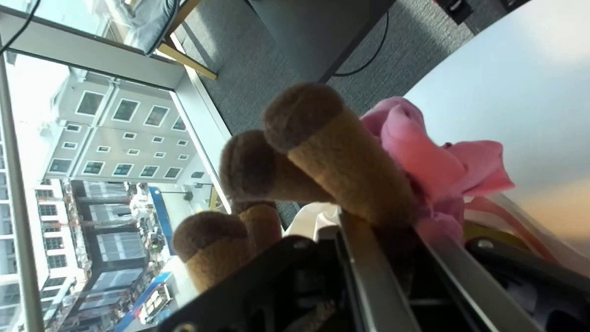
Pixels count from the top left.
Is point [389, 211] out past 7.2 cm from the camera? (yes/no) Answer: Yes
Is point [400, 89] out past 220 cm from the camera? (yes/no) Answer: No
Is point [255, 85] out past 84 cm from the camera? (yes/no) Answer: Yes
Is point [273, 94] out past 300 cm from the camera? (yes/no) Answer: No
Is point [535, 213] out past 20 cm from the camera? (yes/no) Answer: Yes
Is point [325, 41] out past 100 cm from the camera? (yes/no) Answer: No
